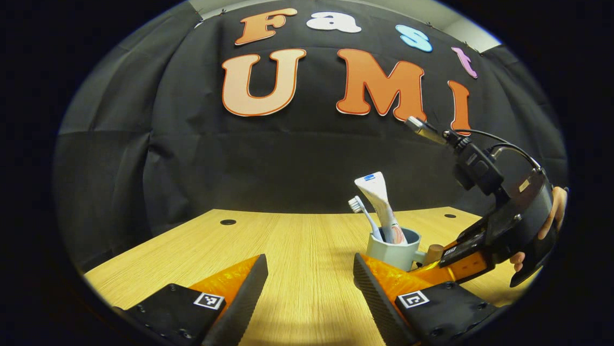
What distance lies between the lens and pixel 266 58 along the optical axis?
1.574 ft

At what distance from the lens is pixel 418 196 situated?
1.929ft

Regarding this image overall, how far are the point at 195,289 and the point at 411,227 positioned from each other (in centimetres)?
55.7

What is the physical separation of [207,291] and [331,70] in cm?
65.7

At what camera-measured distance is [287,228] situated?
464 millimetres

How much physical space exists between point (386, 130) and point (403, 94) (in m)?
0.186

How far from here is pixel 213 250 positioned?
11.99 inches

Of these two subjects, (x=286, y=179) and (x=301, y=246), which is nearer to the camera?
(x=301, y=246)

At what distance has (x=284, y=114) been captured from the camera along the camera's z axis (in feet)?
1.721

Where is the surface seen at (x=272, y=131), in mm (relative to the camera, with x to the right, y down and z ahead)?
(-111, -152, 535)

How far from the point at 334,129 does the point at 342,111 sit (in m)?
0.076

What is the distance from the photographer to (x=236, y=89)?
0.500m

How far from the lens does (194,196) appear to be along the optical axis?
553mm

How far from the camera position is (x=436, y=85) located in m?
0.497

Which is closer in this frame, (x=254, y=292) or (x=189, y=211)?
(x=254, y=292)

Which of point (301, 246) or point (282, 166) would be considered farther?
point (282, 166)

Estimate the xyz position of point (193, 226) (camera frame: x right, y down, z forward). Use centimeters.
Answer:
(-34.4, 17.6, 41.5)

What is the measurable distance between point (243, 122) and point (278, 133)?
0.418 feet

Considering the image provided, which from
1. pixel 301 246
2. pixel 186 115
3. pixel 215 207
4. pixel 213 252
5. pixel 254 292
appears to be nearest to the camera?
pixel 254 292

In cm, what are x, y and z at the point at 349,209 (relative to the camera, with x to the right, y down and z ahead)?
(15.3, 14.7, 59.2)

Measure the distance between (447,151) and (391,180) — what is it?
1.080 ft

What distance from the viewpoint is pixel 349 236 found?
1.365ft

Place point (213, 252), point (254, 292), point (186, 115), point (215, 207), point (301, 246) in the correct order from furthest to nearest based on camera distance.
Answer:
point (215, 207)
point (186, 115)
point (301, 246)
point (213, 252)
point (254, 292)
